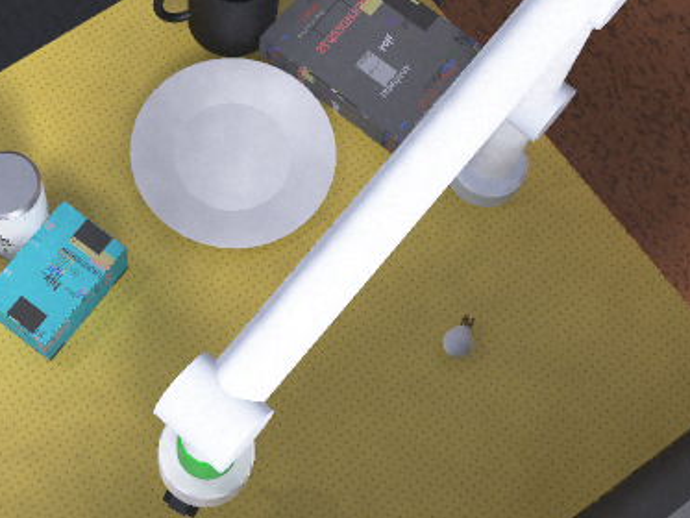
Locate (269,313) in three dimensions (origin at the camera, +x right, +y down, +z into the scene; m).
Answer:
(-0.052, 0.038, 0.966)

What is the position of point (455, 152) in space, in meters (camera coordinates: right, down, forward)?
(0.076, -0.073, 0.974)

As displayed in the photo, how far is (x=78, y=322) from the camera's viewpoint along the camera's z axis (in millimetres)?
1293

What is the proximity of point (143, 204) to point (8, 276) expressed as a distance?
16.5cm

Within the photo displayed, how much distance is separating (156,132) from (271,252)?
0.540ft

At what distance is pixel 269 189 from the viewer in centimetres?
136.7

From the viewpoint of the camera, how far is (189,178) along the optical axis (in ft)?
4.467

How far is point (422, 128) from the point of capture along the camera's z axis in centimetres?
98.0

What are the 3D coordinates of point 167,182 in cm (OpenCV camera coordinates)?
(-17.2, -7.4, 135.2)

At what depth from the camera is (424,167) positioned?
97.0cm

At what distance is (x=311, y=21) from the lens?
1.396 metres

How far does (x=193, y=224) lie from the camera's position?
4.386ft

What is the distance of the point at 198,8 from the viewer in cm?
134.4

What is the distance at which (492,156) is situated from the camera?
4.306 ft
